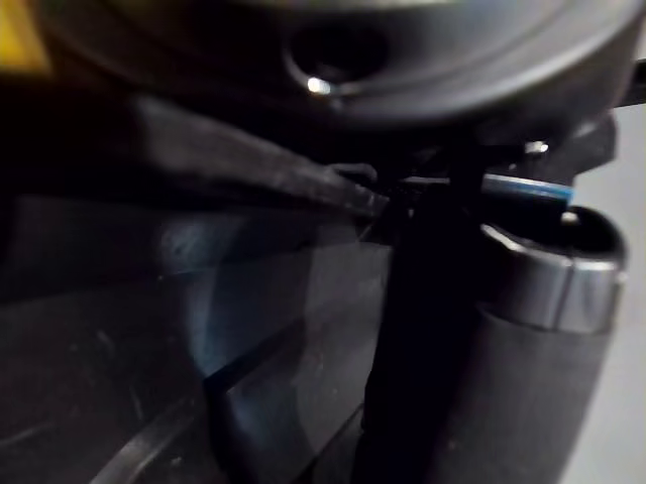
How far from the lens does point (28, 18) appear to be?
1.55 inches

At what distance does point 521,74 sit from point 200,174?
0.049m

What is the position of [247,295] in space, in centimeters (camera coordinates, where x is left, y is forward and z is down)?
(1.9, 6.4, 0.8)

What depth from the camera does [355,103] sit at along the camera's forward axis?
0.152ft

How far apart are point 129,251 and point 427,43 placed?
0.051m

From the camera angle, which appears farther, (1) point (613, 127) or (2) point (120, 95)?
(1) point (613, 127)

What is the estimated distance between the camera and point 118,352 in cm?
4.5

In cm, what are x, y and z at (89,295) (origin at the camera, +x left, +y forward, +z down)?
(3.4, 4.2, 0.5)

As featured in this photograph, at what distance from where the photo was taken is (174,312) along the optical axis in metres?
0.052

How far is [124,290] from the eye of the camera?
0.150 ft

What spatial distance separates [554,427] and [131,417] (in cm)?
6.7

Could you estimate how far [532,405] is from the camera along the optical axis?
4.7cm

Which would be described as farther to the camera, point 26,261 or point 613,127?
point 613,127

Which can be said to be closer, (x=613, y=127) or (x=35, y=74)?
(x=35, y=74)

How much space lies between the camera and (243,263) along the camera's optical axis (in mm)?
61

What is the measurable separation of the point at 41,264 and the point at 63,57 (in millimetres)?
29

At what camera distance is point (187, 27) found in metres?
0.038

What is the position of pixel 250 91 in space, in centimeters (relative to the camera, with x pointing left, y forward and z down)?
(1.2, 4.4, -2.4)

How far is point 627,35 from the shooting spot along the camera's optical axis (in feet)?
0.153

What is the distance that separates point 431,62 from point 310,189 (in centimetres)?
2.7

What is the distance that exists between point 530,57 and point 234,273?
0.198 ft
